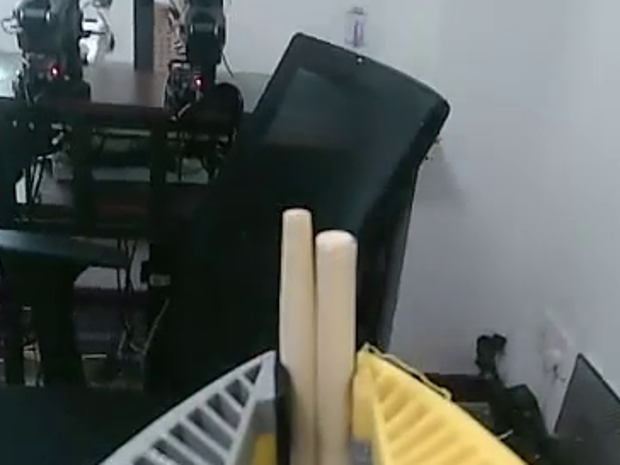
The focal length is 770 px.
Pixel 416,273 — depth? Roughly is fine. roughly 1.68 metres
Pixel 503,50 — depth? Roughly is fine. roughly 1.52 metres
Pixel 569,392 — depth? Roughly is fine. roughly 1.34 metres
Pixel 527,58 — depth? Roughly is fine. roughly 1.51 metres
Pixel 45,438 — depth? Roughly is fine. roughly 0.87 metres
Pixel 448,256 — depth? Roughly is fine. roughly 1.65 metres
